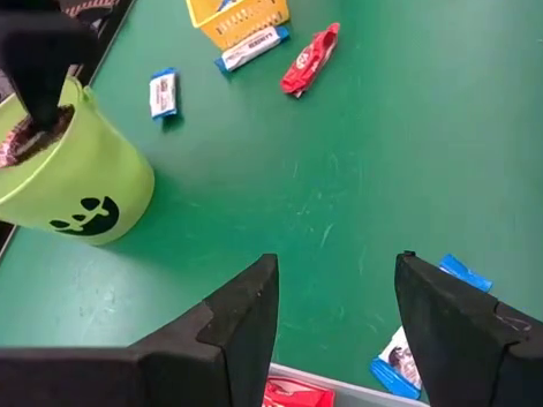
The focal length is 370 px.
[request] the depth at the red candy bar near (315, 55) (cm)? Return JSON.
[reply] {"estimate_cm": 38.4}
[request] Given the wrist camera frame, should the end effector be moved up or down to point directly at the red candy bar near (315, 55)? Return JSON.
[reply] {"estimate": "up"}
